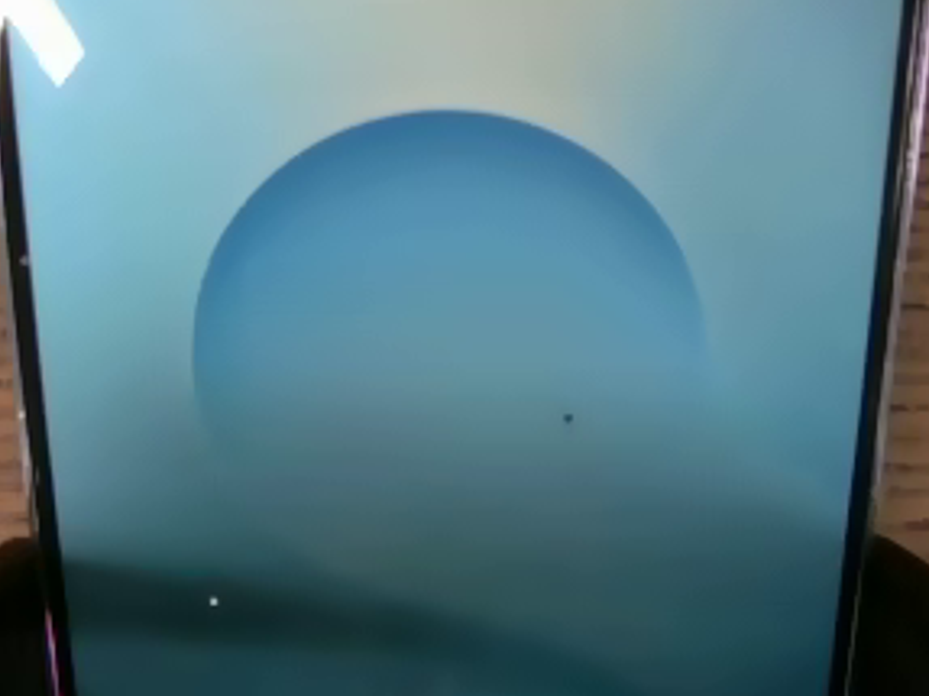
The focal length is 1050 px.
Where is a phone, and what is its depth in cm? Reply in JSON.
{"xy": [458, 8], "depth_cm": 7.7}
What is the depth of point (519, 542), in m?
0.087
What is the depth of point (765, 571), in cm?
8.8
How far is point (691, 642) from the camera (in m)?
0.090
